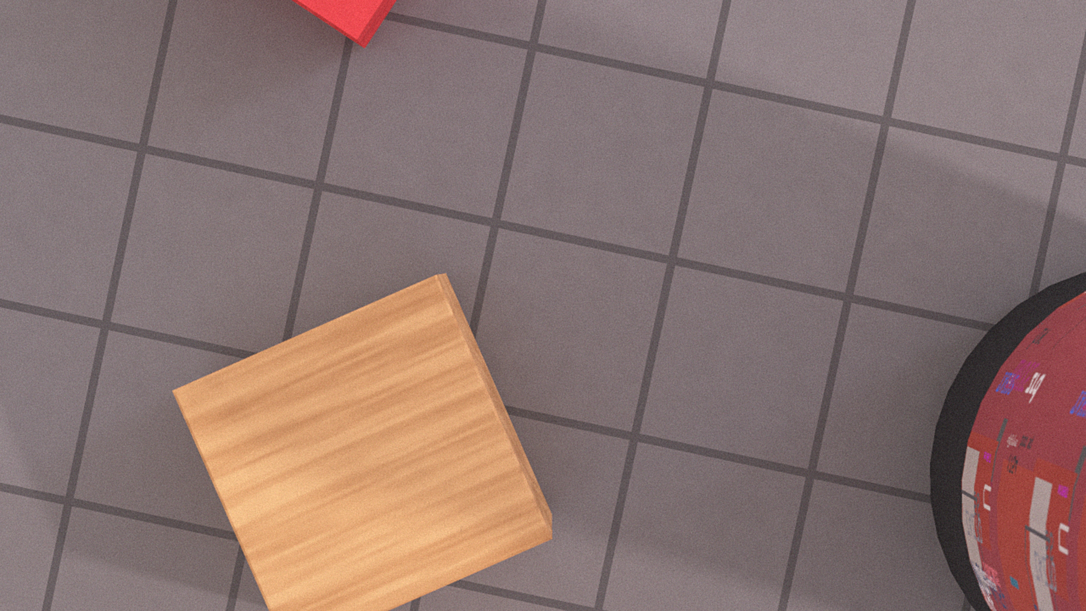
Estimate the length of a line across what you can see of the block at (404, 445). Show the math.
Physical size ≈ 4.9 cm
Edge pixels: (230, 522), (502, 403)
Size in the image = √((502 - 230)² + (522 - 403)²) = 297 px
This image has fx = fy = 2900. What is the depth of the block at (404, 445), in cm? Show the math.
Distance = focal length × physical size / size in the image = 2900 × 4.9 / 297 = 47.8 cm
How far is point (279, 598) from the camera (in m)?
0.468
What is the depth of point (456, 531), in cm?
46.7
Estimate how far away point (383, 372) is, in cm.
46.7
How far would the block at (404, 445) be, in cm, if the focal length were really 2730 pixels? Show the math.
Distance = focal length × physical size / size in the image = 2730 × 4.9 / 297 = 45.0 cm
